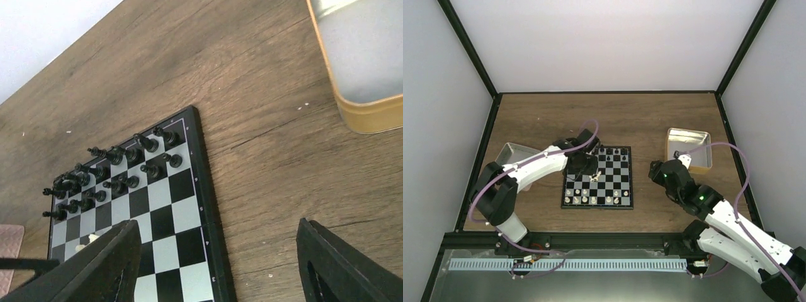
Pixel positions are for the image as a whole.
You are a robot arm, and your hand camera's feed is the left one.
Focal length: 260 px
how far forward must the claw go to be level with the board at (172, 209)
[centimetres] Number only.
15.5

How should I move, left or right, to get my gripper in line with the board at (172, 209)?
left

